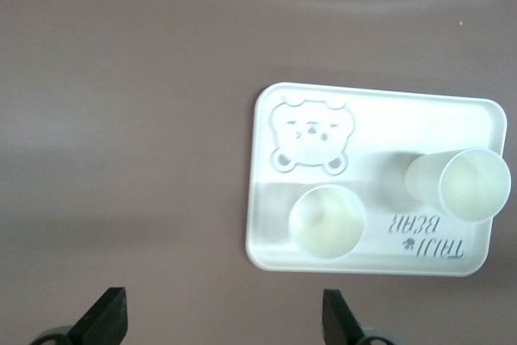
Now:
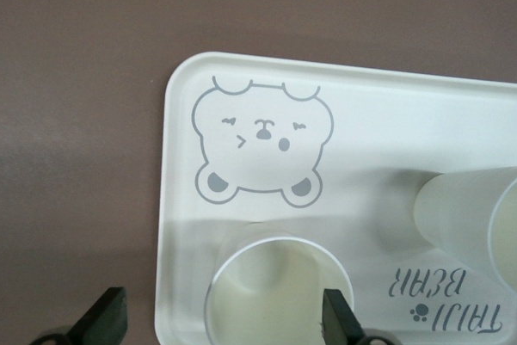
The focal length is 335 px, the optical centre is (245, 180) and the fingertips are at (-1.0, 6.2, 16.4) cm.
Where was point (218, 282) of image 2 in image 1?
[285, 220]
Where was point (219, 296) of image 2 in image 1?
[285, 229]
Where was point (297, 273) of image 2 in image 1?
[332, 215]
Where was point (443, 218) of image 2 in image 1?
[420, 180]
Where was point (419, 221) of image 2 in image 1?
[408, 184]
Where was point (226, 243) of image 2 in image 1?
[289, 197]
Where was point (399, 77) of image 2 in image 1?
[396, 95]
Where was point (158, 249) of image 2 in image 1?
[248, 201]
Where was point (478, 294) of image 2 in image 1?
[448, 232]
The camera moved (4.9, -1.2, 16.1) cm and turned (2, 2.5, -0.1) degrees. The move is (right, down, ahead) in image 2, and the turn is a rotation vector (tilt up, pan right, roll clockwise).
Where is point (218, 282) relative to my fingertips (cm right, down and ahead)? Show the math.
In image 1: (285, 220)
Lens distortion: small
Without the rotation = (285, 220) rotated by (-2, -2.5, 0.1) degrees = (270, 232)
Parallax in x = 270 − 218 = 52 px
Pixels from centre = 270 − 245 = 25 px
Depth = (focal length × move right − pixels from centre × move ahead) / parallax = (335 × 4.9 − 25 × 16.1) / 52 = (1641.5 − 402.5) / 52 = 1239 / 52 = 23.8 cm
Right of the camera = (x − centre x) × depth / focal length = (218 − 245) × 23.8 / 335 = -1.9 cm
Down from the camera = (y − centre y) × depth / focal length = (282 − 180) × 23.8 / 335 = 7.2 cm
Offset = (right, down, depth) − fingertips = (-1.9, 7.2, 23.8) − (-1.0, 6.2, 16.4) = (-0.9, 1.0, 7.4) cm
Would the fingertips close on that exact spot? no
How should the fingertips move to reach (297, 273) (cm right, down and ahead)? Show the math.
In image 1: (332, 215)
Lens distortion: small
Without the rotation = (332, 215) rotated by (-2, -2.5, 0.1) degrees = (317, 227)
Parallax in y = 227 − 273 = -46 px
Pixels from centre = 227 − 180 = 47 px
Depth = (focal length × move down − pixels from centre × move ahead) / parallax = (335 × (-1.2) − 47 × 16.1) / (-46) = (-402 − 756.7) / (-46) = -1158.7 / (-46) = 25.2 cm
Right of the camera = (x − centre x) × depth / focal length = (297 − 245) × 25.2 / 335 = 3.9 cm
Down from the camera = (y − centre y) × depth / focal length = (273 − 180) × 25.2 / 335 = 7.0 cm
Offset = (right, down, depth) − fingertips = (3.9, 7.0, 25.2) − (-1.0, 6.2, 16.4) = (4.9, 0.8, 8.8) cm
Would the fingertips close on that exact spot? no
